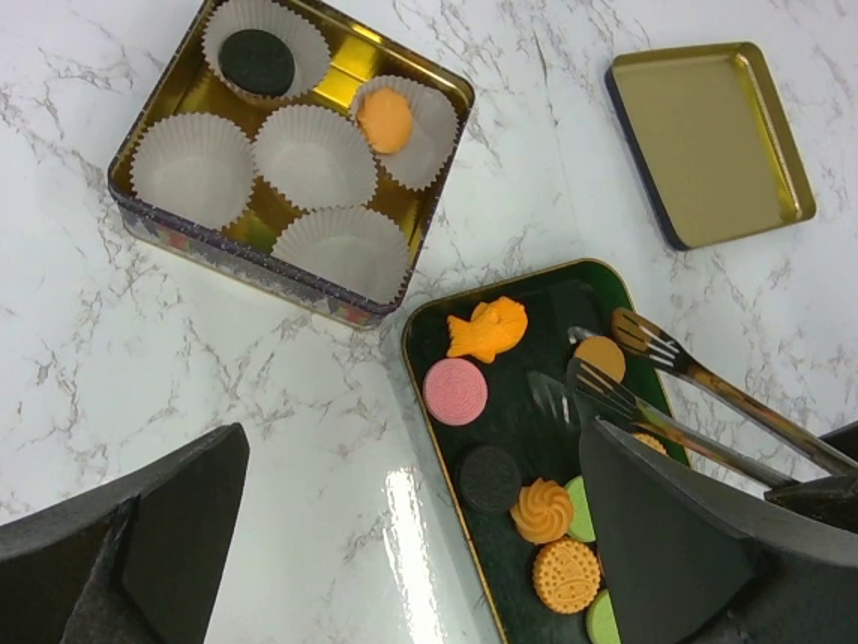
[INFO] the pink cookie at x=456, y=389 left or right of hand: Right.
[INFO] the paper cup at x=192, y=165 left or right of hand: Left.
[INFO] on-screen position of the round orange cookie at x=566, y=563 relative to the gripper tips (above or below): Below.
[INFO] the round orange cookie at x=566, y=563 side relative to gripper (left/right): Right.
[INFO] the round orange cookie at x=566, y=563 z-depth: 38.5 centimetres.
